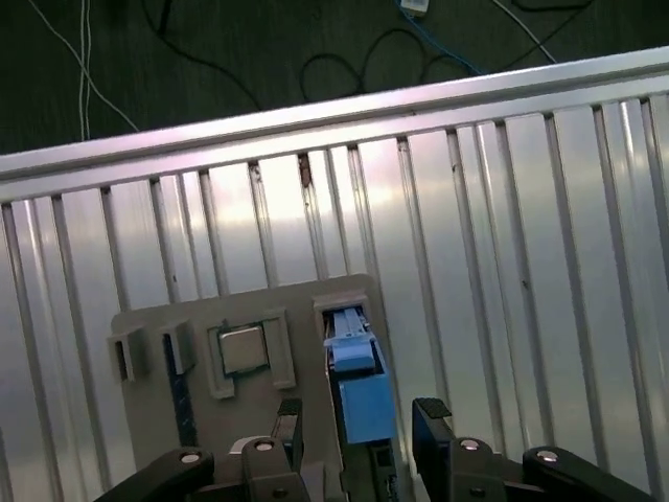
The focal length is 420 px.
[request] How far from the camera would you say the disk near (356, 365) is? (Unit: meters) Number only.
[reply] 0.169
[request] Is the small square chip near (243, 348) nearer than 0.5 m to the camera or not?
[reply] Yes
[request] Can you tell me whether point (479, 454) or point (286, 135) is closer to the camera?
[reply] point (479, 454)
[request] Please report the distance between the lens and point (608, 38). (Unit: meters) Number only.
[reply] 1.171
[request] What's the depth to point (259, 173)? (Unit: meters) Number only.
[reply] 0.337
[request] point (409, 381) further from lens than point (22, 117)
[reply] No
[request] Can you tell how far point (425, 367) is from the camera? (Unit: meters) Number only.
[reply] 0.331
